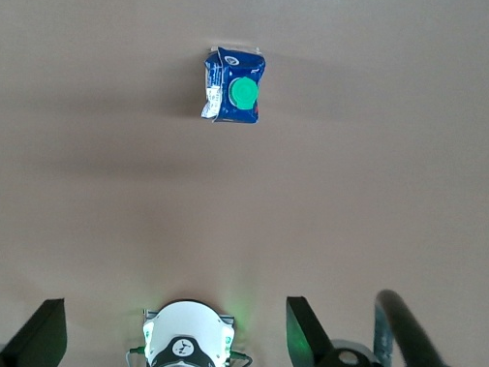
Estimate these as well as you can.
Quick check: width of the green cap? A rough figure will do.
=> My estimate is 3cm.
